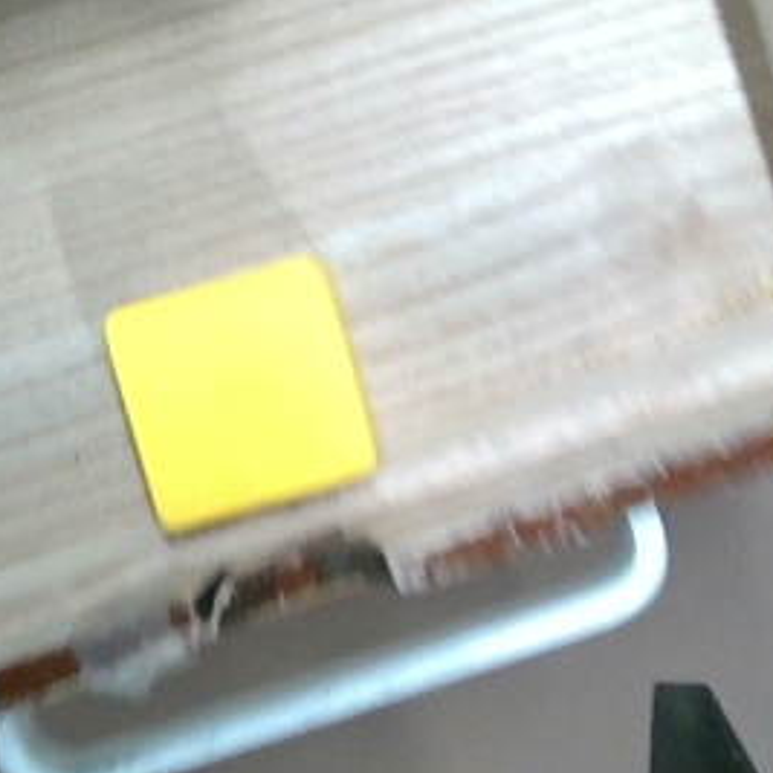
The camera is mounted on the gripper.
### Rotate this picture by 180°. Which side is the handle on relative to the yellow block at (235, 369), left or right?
right

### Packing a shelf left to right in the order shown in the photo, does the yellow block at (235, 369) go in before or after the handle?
after

